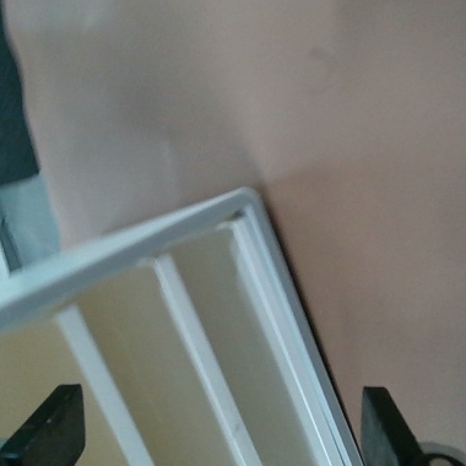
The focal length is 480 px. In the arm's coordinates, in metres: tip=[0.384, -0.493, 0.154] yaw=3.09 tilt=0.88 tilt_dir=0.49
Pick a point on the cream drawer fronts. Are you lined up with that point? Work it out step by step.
Cream drawer fronts: at (212, 352)
Where the gripper would land if lowered vertically: (440, 247)
Offset right in the picture ≈ -0.102 m
Offset up in the picture ≈ -0.087 m
Picture right, in the arm's axes = (cos(yaw), sin(yaw)) = (cos(3.09), sin(3.09)) = (-0.999, 0.052)
Picture up, in the arm's axes = (-sin(yaw), cos(yaw)) = (-0.052, -0.999)
Move = offset right × picture right + offset up × picture up = -0.102 × (-0.999, 0.052) + (-0.087) × (-0.052, -0.999) = (0.106, 0.082) m
New position = tip + move = (0.384, -0.493) + (0.106, 0.082) = (0.490, -0.411) m
Length of the move = √(0.106² + 0.082²) = 0.134 m
Lined up (within 0.02 m)? 0.134 ≥ 0.02, so no
